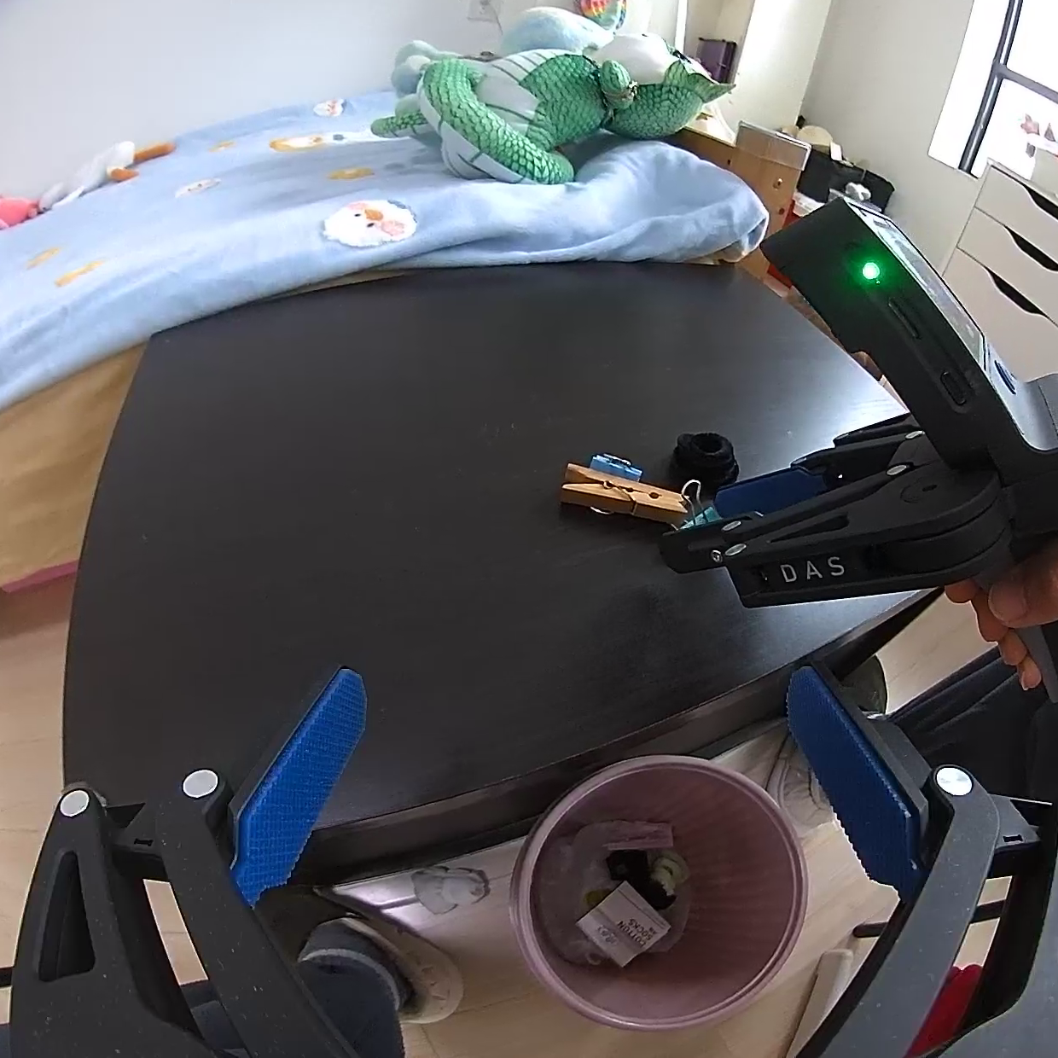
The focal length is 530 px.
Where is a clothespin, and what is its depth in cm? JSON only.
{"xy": [592, 490], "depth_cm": 24.5}
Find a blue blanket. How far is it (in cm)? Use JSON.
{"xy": [279, 200], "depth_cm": 44.8}
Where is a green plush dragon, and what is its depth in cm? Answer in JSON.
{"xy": [502, 119], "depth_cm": 42.6}
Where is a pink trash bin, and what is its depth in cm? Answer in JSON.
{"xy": [739, 847], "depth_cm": 37.0}
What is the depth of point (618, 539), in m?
0.245
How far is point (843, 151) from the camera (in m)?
1.304
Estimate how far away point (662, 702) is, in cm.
19.7
